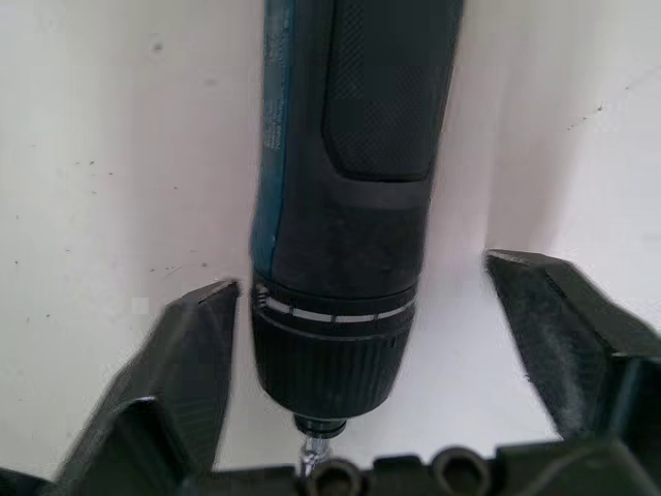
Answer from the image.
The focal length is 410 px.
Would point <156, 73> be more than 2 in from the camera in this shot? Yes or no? Yes.
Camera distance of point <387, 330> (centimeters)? About 8.8 cm from the camera.
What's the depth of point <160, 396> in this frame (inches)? Roughly 2.4 in from the viewpoint.
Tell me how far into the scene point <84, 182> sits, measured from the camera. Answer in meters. Estimated at 0.116 m.
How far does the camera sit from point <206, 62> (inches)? 3.8 in or so.
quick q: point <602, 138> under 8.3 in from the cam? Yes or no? Yes.
